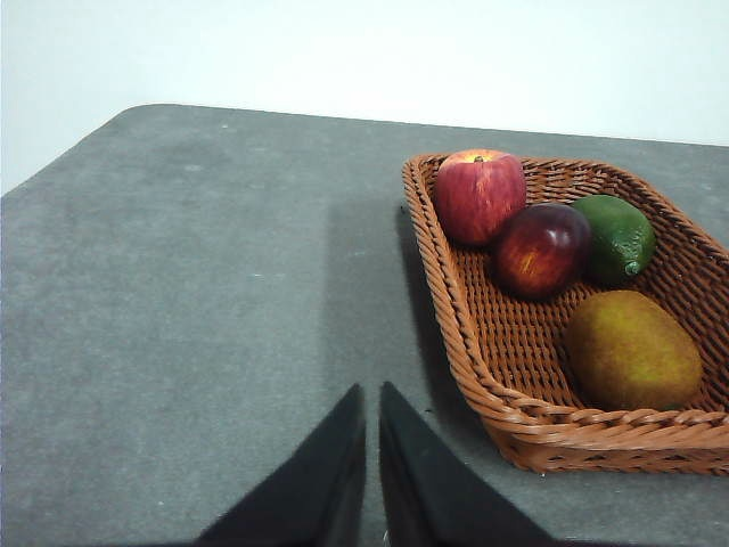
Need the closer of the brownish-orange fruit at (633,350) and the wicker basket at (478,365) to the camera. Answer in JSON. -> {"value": "wicker basket"}
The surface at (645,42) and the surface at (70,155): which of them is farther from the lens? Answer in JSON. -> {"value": "surface at (645,42)"}
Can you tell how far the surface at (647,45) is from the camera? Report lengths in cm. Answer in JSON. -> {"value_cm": 66.6}
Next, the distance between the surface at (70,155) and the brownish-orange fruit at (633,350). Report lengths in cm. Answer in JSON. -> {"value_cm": 53.2}
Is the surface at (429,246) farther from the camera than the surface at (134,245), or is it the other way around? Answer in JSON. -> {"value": "surface at (134,245)"}
